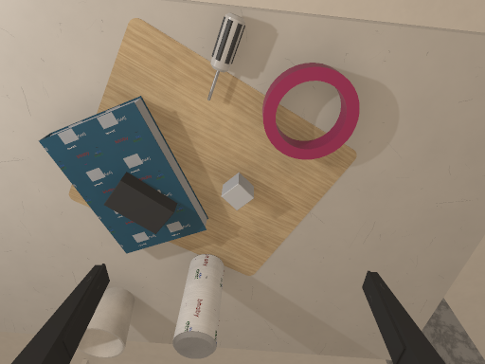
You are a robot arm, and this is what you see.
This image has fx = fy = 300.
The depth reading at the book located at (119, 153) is 35.2 centimeters.
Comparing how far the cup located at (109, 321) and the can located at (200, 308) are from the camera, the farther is the cup.
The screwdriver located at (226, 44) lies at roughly 29.4 centimeters from the camera.
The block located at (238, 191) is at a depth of 37.1 centimeters.
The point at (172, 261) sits 47.4 centimeters from the camera.
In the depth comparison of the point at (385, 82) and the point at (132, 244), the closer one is the point at (385, 82).
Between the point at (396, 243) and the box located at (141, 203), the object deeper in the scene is the point at (396, 243).
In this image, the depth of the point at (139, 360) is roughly 212.8 centimeters.
